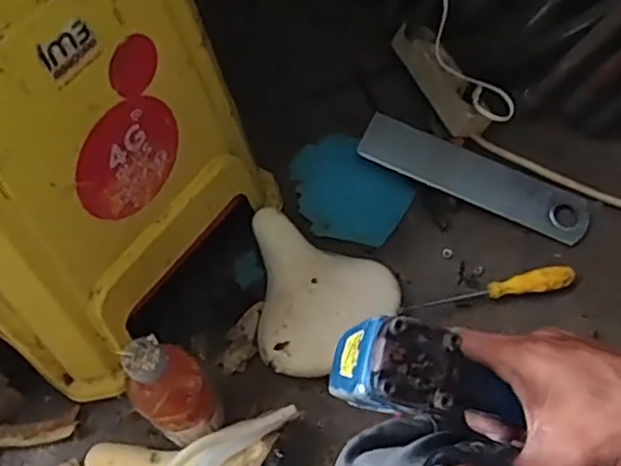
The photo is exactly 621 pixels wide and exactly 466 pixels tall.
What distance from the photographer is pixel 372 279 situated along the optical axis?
748 mm

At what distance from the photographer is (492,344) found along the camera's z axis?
1.162 feet

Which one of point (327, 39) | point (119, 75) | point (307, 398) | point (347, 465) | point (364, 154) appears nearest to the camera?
point (347, 465)

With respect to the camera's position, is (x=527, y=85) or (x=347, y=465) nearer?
(x=347, y=465)

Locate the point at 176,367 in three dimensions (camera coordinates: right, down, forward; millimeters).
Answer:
(-117, 118, 548)

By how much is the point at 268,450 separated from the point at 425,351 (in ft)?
1.132

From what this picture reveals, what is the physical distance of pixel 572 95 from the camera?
83.6 cm

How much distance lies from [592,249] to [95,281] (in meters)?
0.598

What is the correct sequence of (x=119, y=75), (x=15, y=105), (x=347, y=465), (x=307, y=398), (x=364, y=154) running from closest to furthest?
(x=347, y=465) → (x=15, y=105) → (x=119, y=75) → (x=307, y=398) → (x=364, y=154)

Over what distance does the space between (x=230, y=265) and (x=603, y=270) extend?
463mm

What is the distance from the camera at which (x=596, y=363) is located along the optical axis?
325 mm

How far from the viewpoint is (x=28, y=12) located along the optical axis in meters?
0.432

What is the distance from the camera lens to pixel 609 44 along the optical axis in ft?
2.586

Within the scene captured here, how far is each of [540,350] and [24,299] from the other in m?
0.448

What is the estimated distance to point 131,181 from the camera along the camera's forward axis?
587 mm

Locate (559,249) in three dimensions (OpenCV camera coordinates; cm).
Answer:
(31.5, 2.2, 80.7)

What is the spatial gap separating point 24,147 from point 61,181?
0.167 feet

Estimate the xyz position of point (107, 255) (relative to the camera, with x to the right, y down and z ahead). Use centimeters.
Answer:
(-19.9, 2.2, 61.7)

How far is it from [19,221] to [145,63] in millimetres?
166

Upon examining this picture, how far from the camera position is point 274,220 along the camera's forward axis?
752 millimetres

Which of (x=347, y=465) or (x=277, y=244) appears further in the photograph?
(x=277, y=244)

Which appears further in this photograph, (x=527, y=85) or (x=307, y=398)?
(x=527, y=85)

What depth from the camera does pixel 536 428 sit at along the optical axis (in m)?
0.325
